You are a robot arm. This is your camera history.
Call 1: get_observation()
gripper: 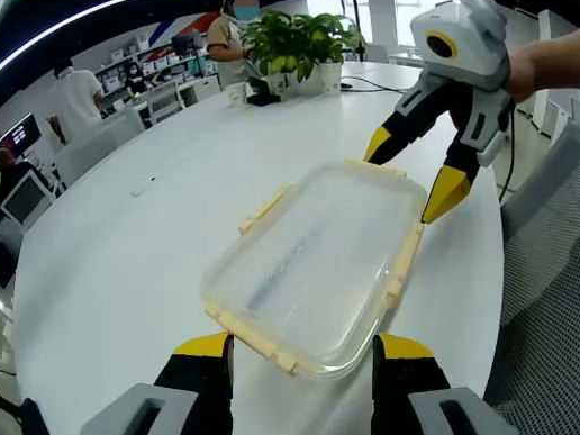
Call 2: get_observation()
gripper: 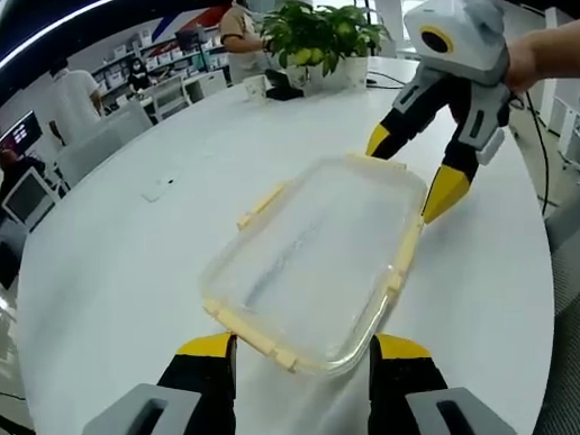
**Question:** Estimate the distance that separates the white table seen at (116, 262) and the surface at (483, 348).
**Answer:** Straight line: 43.3 cm.

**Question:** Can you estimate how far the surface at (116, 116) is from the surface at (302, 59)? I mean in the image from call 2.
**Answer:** Around 78.7 cm.

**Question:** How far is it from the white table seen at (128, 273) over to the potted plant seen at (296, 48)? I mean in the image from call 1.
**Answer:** About 71.7 cm apart.

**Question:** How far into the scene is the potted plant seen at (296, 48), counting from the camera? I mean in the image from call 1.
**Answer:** Looks like 59.7 cm.

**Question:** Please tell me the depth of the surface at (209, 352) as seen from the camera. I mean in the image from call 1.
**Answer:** 8.5 cm from the camera.

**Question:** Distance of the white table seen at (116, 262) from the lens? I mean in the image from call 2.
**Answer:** It's 26.9 cm away.

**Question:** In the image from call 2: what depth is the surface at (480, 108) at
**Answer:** Maybe 12.0 cm.

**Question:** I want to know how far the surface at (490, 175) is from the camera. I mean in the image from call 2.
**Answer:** Its depth is about 27.2 cm.

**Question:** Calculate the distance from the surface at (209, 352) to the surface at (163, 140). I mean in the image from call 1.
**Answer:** approx 74.6 cm

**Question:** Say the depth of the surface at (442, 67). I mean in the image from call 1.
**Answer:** Close to 14.0 cm.

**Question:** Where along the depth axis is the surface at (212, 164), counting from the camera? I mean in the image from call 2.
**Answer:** Roughly 40.9 cm from the viewpoint.

